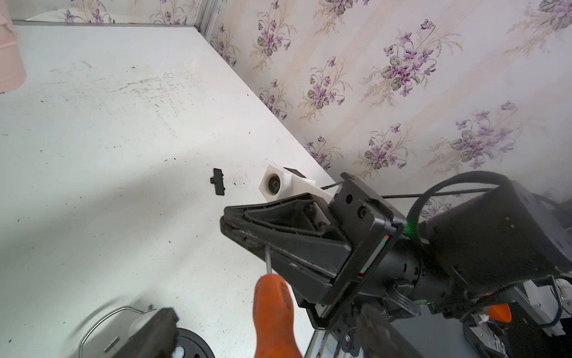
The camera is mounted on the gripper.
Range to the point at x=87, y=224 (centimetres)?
Roughly 28.0 centimetres.
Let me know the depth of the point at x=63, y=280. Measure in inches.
I'd estimate 9.4 inches.
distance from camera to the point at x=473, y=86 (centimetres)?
The point at x=473, y=86 sits about 53.6 centimetres away.
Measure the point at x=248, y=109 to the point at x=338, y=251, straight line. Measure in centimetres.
Close to 54.0 centimetres.
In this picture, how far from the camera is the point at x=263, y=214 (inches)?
Roughly 6.7 inches.
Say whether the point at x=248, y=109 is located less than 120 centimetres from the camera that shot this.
Yes
